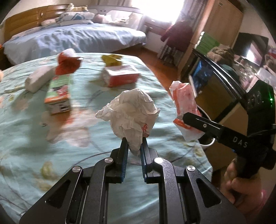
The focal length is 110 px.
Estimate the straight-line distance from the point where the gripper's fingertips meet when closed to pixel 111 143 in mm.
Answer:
40

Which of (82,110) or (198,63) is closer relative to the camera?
(82,110)

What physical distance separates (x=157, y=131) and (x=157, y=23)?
2732mm

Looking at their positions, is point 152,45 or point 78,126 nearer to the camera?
point 78,126

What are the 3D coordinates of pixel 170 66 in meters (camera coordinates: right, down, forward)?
(0.798, -1.015, 2.039)

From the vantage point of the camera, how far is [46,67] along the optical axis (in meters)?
0.187

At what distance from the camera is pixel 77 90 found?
0.205 m

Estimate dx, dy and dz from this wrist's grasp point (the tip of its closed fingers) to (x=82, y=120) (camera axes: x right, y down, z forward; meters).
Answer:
(-0.084, -0.023, 0.033)

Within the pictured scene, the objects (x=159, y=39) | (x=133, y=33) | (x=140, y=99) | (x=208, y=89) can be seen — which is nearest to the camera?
(x=140, y=99)

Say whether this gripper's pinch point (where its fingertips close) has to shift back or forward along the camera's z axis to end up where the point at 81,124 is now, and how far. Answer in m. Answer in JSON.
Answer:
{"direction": "forward", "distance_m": 0.028}

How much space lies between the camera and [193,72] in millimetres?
1033

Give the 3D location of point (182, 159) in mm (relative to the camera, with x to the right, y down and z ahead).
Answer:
(90, 84, 164)

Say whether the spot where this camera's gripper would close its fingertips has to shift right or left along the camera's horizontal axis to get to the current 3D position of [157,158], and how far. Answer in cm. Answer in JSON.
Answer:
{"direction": "right", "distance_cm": 2.0}

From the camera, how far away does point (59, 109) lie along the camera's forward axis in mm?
150

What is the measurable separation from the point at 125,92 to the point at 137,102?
0.016m

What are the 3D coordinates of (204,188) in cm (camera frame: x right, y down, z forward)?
(4.6, 4.8, 4.4)

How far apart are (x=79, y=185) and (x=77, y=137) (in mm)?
100

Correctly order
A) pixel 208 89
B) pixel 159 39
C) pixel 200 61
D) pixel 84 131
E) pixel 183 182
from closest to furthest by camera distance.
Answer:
pixel 183 182
pixel 84 131
pixel 208 89
pixel 200 61
pixel 159 39

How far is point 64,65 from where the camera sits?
191mm

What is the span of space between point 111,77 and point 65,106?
0.117 metres

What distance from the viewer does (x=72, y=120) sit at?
0.516 ft

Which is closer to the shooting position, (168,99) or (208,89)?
(168,99)

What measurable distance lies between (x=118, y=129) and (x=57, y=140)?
102 millimetres

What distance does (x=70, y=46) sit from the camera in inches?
15.96

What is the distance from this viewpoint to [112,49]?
0.811m

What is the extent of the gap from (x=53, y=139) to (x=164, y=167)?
15.6cm

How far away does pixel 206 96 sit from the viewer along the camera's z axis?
54.8cm
